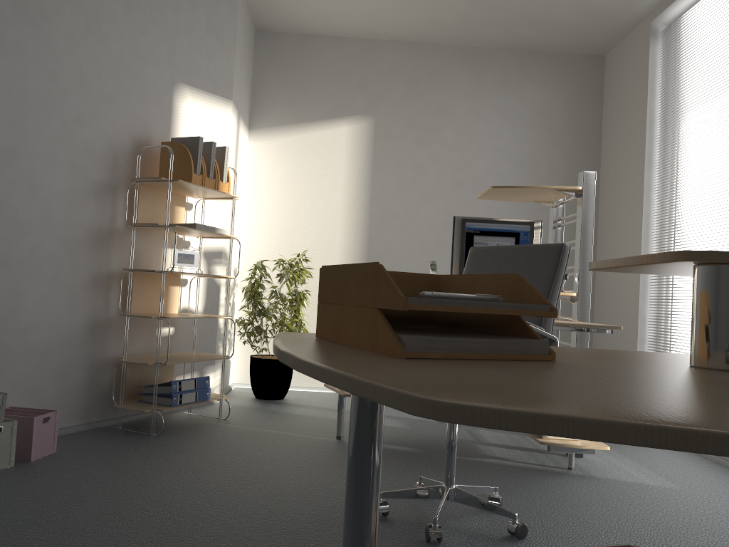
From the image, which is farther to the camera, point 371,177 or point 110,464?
point 371,177

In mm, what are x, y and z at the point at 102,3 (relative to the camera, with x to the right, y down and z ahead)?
(-1422, -1464, 3431)

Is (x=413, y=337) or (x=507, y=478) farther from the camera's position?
(x=507, y=478)

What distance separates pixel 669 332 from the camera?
4.44 meters

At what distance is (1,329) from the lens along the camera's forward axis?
2.97 meters

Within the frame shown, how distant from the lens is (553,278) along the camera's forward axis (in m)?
2.33

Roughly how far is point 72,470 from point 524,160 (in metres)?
4.15

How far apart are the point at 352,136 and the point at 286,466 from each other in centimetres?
316

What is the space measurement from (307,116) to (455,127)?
4.12 ft

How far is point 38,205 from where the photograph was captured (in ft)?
10.2

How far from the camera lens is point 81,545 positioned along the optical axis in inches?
75.3

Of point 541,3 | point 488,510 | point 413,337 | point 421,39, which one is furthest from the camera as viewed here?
point 421,39

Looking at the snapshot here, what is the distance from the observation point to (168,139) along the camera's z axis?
12.9 feet

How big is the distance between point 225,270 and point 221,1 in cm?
187

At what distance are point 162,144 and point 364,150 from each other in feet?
6.68

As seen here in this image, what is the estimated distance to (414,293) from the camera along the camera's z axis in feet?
3.55

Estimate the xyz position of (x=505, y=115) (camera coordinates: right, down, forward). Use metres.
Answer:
(1.20, -1.34, 5.38)

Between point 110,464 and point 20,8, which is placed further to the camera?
point 20,8

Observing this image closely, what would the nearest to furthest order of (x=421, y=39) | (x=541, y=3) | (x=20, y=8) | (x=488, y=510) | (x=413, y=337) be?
1. (x=413, y=337)
2. (x=488, y=510)
3. (x=20, y=8)
4. (x=541, y=3)
5. (x=421, y=39)

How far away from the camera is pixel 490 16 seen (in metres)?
4.81

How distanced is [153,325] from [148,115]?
4.16 ft

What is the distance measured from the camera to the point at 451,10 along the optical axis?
475cm

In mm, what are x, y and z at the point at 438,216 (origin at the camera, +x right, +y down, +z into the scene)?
(622, -477, 5326)
